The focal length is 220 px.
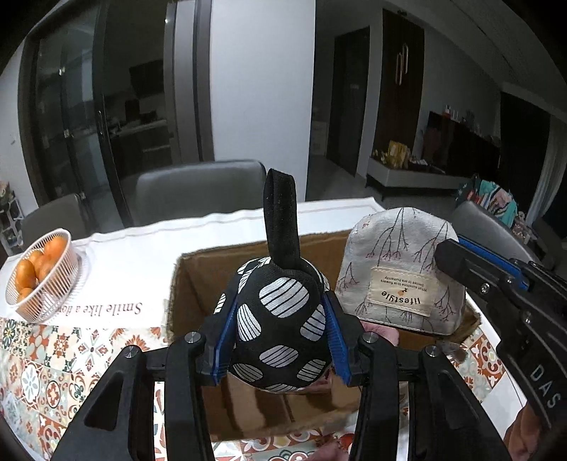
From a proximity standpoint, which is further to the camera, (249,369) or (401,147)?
(401,147)

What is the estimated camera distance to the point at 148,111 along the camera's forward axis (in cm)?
242.4

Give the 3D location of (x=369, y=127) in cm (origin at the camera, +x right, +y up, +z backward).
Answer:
(102.1, 130.2, -211.2)

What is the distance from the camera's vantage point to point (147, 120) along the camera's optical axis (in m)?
2.476

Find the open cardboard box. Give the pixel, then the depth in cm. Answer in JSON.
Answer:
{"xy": [212, 269], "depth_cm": 18.6}

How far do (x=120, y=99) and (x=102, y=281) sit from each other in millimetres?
3565

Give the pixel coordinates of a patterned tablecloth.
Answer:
(52, 368)

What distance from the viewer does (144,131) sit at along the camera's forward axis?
232.9 cm

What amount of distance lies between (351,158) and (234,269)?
9.516ft

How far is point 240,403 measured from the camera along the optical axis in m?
0.189

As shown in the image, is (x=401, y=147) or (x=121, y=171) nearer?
(x=401, y=147)

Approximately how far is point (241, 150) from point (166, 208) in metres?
0.819

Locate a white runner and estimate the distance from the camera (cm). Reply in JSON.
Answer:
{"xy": [134, 255], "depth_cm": 38.4}

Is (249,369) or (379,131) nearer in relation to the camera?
(249,369)

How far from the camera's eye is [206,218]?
0.487 m

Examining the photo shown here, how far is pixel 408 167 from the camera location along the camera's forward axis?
2.004m

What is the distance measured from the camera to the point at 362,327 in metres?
0.082

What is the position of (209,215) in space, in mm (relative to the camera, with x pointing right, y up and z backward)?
(-179, 64, -522)

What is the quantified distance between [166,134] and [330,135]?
2455 millimetres

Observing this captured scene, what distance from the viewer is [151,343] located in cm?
24.4
